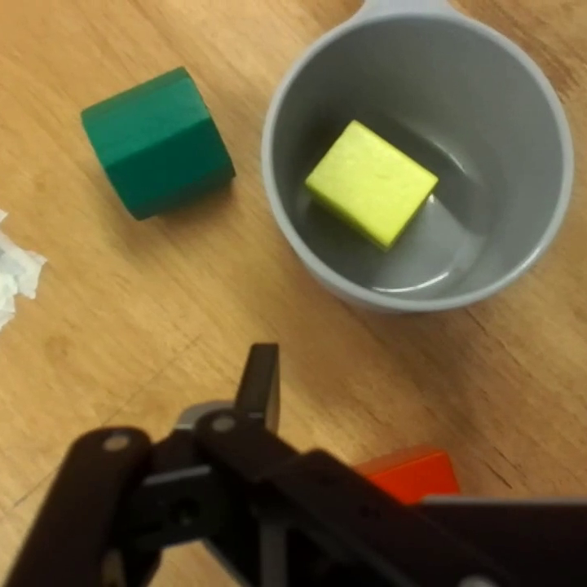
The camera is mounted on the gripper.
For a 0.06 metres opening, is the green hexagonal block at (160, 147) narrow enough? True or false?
true
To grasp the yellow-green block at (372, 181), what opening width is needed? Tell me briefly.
Maybe 0.034 metres.
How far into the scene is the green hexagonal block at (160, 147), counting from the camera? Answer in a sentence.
That's 0.183 metres.
